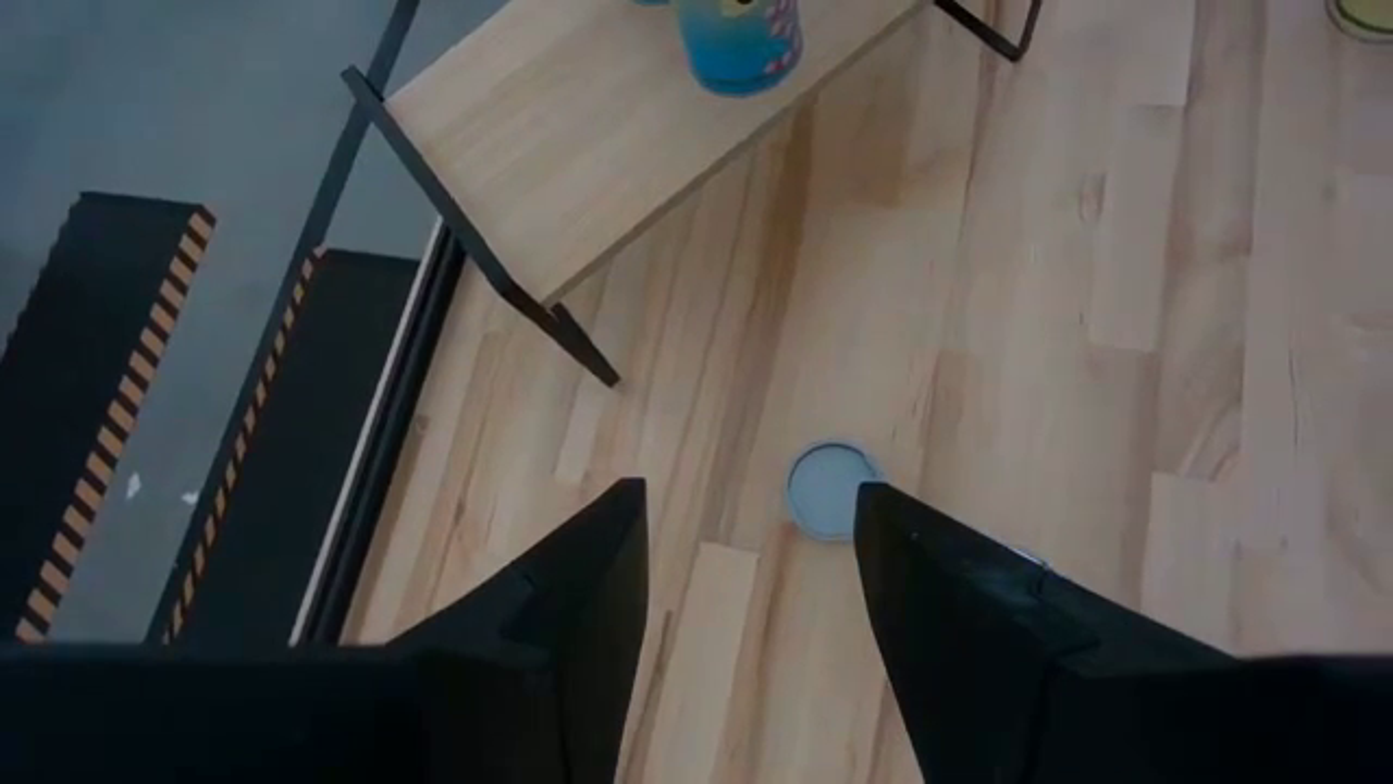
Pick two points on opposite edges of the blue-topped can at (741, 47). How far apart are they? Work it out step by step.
True span ≈ 6.4 cm
Endpoints: (686, 47), (802, 47)
Span in the image = 802 − 686 = 116 px
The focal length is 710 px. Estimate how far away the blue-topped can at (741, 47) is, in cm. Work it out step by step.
Depth = focal length × true span ÷ span in the image = 710 × 6.4 ÷ 116 = 39.2 cm
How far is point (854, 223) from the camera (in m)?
0.53
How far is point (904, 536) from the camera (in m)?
0.09
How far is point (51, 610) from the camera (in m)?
1.53
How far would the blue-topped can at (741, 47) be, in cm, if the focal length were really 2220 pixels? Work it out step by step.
Depth = focal length × true span ÷ span in the image = 2220 × 6.4 ÷ 116 = 122.5 cm
